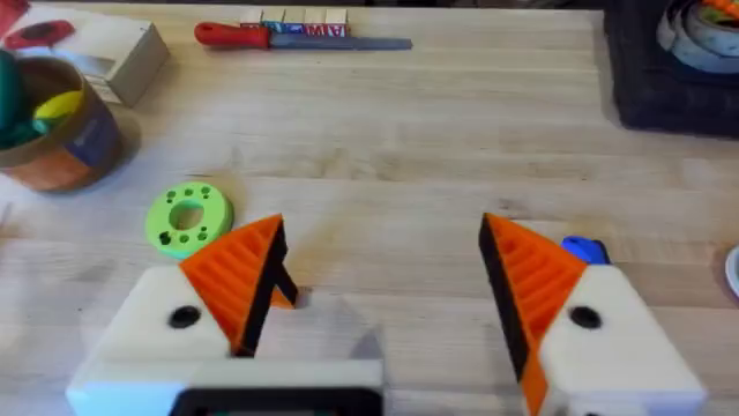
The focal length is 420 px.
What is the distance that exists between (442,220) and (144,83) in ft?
1.447

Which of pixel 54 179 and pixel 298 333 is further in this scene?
pixel 54 179

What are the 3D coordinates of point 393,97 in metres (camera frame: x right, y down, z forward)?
(0.025, -0.138, 0.560)

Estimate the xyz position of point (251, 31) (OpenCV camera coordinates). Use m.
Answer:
(-0.173, -0.239, 0.593)

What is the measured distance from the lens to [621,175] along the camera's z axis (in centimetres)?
49.5

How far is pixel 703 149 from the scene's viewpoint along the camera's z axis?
1.673 ft

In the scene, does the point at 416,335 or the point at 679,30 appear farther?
the point at 679,30

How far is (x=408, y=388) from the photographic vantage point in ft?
1.281

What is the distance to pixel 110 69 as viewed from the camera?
0.526 meters

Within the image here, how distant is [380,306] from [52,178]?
1.249ft

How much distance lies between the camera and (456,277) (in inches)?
17.33

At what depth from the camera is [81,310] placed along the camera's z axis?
0.432 meters

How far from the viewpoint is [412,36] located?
0.616 metres

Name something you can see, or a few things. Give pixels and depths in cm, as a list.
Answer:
- red-handled screwdriver (295, 37): 60.3 cm
- bucket (68, 146): 44.1 cm
- dark tray (670, 58): 50.1 cm
- white box (120, 58): 53.5 cm

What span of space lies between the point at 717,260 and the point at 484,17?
17.07 inches

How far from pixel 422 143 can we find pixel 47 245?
0.442 metres

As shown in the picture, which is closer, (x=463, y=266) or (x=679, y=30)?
(x=463, y=266)

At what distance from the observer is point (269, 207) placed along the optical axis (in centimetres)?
48.5
